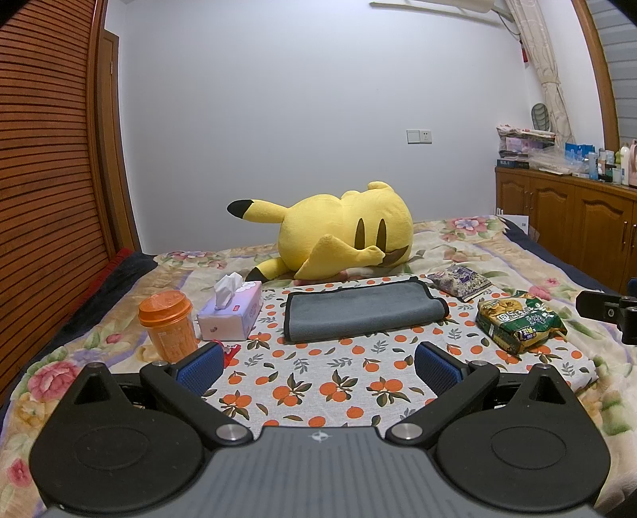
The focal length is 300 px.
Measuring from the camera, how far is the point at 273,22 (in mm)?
1361

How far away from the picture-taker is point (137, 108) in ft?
4.890

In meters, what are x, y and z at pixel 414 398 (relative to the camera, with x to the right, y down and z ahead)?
(0.119, 0.156, 0.344)

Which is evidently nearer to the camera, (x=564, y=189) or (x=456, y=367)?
(x=456, y=367)

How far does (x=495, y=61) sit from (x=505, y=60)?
0.103 metres

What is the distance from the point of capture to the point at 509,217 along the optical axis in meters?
1.594

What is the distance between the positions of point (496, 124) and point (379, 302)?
1.918 metres

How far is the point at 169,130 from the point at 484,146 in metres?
2.136

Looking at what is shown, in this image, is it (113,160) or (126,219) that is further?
(126,219)

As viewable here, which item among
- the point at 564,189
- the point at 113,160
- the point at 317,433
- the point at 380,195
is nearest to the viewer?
the point at 317,433

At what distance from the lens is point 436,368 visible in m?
0.111

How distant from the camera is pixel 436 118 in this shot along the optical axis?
1.641 meters

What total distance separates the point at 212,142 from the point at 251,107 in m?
0.326

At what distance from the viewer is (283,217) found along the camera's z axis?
0.801m

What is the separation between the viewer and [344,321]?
0.510 metres

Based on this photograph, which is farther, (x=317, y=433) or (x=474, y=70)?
(x=474, y=70)

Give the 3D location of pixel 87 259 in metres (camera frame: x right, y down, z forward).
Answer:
(-0.724, -0.052, 0.707)

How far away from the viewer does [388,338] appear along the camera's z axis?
48.1 centimetres

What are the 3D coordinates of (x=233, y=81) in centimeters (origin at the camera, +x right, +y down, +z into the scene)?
(-54.9, -121.4, 150.1)

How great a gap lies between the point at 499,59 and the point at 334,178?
5.303 ft

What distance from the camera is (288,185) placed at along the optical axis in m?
1.770

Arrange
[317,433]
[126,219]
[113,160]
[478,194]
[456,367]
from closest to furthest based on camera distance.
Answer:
[317,433], [456,367], [113,160], [126,219], [478,194]

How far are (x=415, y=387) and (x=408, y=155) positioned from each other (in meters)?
1.702
